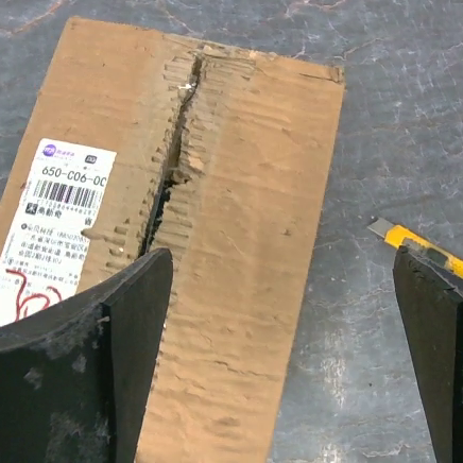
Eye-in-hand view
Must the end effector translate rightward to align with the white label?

No

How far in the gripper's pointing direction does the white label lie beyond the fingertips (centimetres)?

5

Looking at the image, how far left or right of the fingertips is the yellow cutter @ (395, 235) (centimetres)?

11 right

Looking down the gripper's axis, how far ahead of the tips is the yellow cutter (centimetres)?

17

